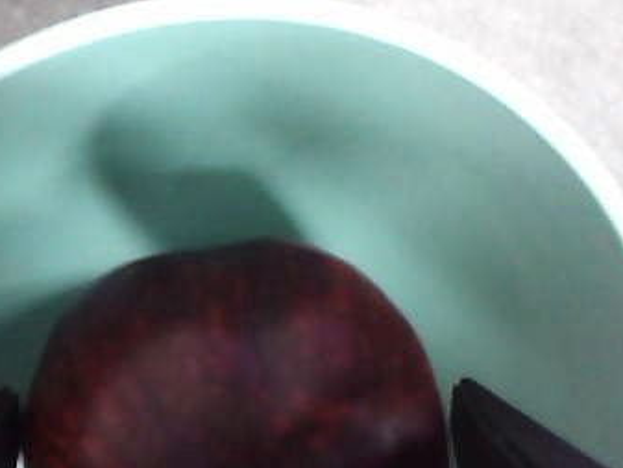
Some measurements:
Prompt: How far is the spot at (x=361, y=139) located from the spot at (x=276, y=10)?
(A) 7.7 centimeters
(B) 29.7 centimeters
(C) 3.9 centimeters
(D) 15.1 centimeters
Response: C

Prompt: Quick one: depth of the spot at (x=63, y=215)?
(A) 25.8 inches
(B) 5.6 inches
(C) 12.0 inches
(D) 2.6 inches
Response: B

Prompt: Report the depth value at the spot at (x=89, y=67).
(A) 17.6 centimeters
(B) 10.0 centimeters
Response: B

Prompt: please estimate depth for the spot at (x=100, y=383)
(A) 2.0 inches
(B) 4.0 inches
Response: B

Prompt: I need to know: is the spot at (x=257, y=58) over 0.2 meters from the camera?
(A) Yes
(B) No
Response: B

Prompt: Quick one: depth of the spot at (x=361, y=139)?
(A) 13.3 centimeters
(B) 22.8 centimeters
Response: A

